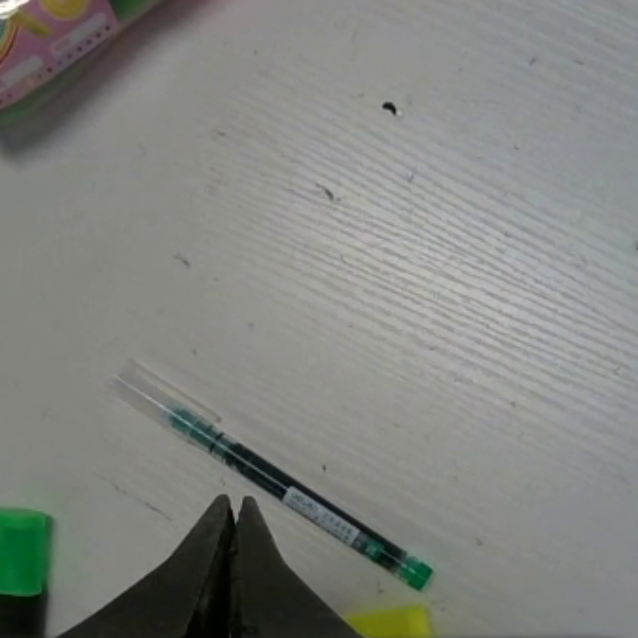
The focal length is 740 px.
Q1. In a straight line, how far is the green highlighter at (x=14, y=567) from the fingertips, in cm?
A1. 17.3 centimetres

